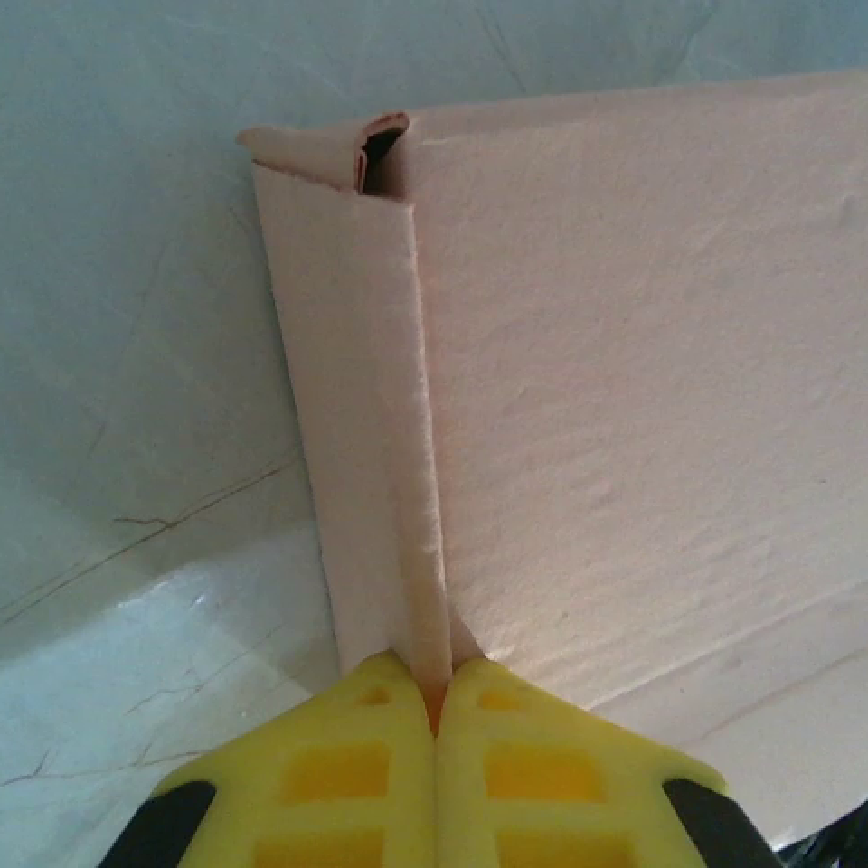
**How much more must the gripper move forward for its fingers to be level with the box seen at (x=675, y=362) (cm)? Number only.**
2.5

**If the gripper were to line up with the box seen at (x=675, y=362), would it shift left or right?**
right

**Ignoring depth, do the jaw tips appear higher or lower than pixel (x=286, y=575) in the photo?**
lower

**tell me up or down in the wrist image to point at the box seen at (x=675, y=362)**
up

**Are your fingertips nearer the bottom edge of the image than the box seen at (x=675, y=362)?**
yes

